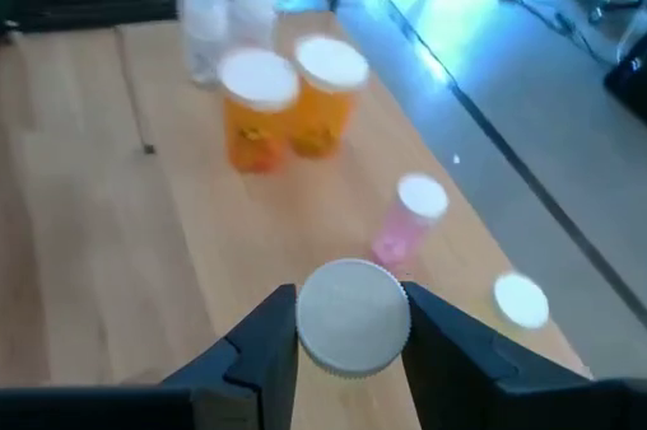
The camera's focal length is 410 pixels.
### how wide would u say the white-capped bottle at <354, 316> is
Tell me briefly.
Something like 2.5 centimetres.

